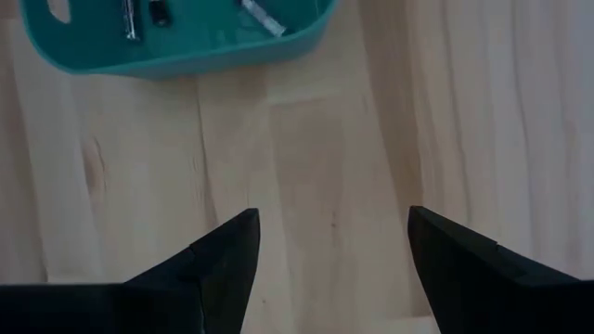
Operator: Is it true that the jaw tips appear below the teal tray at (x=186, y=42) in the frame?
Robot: yes
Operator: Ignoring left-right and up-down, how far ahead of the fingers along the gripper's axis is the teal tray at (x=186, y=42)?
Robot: 0.119 m
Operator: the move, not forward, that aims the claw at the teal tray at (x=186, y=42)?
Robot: left 0.086 m, up 0.064 m
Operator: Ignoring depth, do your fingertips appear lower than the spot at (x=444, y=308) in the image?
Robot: no
